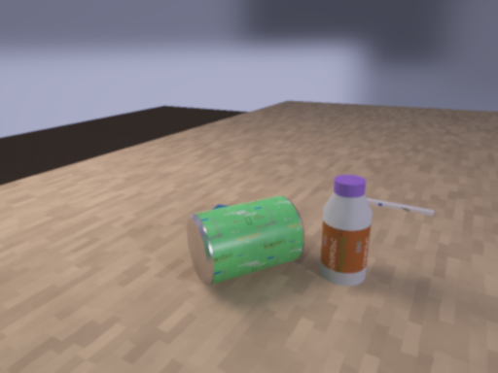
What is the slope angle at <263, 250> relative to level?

about 85°

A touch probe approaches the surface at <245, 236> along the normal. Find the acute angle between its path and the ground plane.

about 33°

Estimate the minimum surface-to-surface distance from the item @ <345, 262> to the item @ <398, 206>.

about 18 cm

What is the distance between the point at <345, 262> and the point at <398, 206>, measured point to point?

about 22 cm

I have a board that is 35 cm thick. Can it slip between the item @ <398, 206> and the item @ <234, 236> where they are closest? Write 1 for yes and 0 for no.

0

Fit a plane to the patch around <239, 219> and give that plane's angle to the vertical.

about 64°

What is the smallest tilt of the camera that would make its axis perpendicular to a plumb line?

about 21°

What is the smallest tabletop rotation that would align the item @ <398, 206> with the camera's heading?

about 58°

